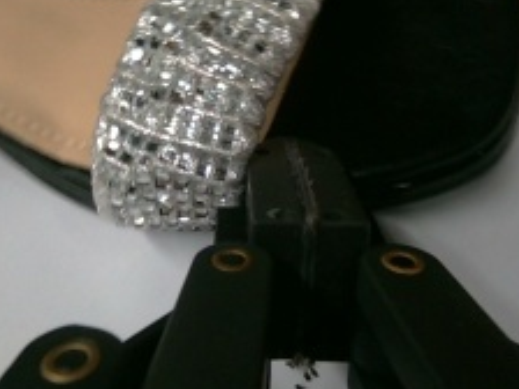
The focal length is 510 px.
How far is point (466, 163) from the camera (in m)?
0.119
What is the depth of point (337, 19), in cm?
13.1
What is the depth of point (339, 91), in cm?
11.2
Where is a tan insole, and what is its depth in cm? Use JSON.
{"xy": [1, 38], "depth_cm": 14.7}
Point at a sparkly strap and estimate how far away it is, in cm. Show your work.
Position in the image: (223, 26)
Edges: (140, 20), (276, 84)
Apparent span = √((276 − 140)² + (84 − 20)²) = 150 px
Real span ≈ 3.4 cm
Distance = focal length × real span ÷ apparent span = 510 × 3.4 ÷ 150 = 11.6 cm
